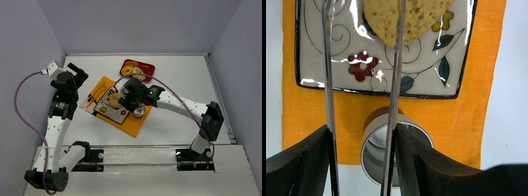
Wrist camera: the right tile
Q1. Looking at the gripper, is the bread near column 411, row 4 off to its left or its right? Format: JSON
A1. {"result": "right"}

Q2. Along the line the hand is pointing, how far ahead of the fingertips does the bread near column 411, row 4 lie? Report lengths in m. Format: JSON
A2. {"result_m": 0.150}

